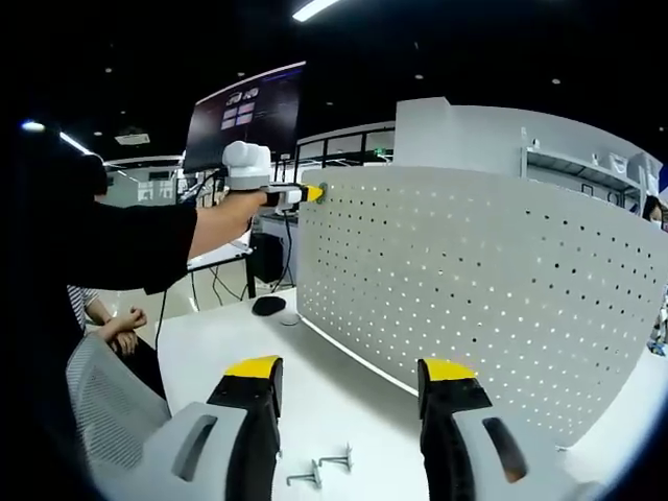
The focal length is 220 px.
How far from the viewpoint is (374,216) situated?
34.8cm

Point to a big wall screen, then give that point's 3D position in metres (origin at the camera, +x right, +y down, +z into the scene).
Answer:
[245, 115], at (-0.338, -0.478, 0.585)

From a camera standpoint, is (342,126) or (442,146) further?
(342,126)

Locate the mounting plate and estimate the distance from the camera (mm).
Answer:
(480, 282), 239 mm

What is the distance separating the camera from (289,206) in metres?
0.355

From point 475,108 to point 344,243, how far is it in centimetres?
300.3

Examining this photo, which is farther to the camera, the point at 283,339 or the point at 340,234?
the point at 283,339

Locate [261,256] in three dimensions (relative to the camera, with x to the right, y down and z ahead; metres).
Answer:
(-1.010, 0.009, 2.542)

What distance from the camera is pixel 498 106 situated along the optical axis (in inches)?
70.90

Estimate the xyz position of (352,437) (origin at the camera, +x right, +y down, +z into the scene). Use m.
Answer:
(0.011, 0.263, 0.237)

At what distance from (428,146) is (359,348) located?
9.362ft

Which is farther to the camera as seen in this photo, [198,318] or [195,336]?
[198,318]

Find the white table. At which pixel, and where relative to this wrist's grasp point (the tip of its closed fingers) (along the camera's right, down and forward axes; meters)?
(230, 344), offset (-0.263, 0.141, 0.281)

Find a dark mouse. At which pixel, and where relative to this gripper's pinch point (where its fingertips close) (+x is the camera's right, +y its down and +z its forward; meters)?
(268, 305), offset (-0.223, 0.083, 0.450)

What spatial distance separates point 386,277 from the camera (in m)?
0.345

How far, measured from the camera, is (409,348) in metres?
0.327

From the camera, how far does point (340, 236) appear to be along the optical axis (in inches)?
16.09

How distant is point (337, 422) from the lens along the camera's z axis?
10.46 inches

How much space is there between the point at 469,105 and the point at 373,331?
3.108 metres

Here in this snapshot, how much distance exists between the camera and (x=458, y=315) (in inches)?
10.39

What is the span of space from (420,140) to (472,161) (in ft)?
2.490
